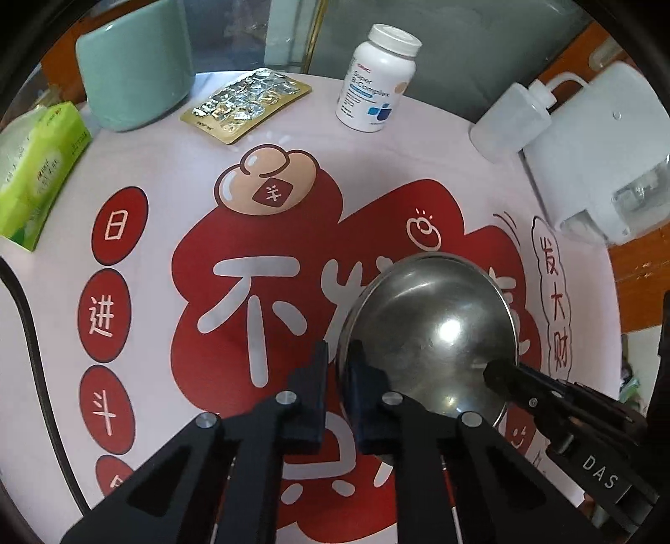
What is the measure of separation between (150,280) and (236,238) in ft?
0.22

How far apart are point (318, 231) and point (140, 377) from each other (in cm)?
15.5

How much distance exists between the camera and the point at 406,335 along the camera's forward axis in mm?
134

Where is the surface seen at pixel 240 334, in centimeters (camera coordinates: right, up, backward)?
(-5.6, -3.0, -14.5)

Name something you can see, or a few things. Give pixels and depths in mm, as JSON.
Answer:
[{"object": "printed red-and-white table mat", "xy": [168, 209], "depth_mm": 151}]

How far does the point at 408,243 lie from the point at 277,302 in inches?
4.13

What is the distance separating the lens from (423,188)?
20.7 cm

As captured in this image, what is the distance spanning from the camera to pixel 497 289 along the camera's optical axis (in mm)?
130

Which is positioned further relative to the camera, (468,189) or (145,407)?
(468,189)

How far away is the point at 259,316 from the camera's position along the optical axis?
150mm

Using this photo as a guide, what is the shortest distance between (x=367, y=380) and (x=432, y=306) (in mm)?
68

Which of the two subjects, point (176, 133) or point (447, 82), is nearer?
point (176, 133)

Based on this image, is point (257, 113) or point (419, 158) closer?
point (257, 113)

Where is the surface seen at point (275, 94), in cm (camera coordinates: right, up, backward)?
(-5.5, 17.9, -19.0)

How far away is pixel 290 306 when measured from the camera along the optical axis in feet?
0.51

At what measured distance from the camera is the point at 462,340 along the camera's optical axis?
13.7cm

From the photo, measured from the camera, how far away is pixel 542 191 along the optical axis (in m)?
0.25

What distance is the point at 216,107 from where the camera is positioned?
0.17 metres
